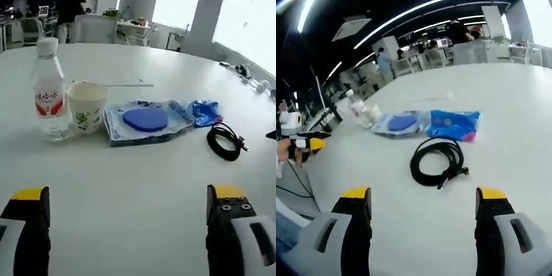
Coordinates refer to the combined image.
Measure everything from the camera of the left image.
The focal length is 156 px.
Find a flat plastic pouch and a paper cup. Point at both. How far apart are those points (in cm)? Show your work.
Flat plastic pouch: pixel (117, 131), depth ≈ 29.9 cm
Paper cup: pixel (84, 106), depth ≈ 24.4 cm
Gap across the image ≈ 6.7 cm
Depth gap = 29.9 − 24.4 = 5.5 cm
Distance = √(gap across the image² + depth gap²) = √(6.7² + 5.5²) = 8.7 cm
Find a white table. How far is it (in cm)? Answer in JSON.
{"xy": [130, 188], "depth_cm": 22.2}
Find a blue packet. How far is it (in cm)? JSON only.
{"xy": [206, 112], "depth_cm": 41.5}
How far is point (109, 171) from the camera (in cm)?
24.0
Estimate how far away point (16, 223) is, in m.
0.051
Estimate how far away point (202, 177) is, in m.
0.252
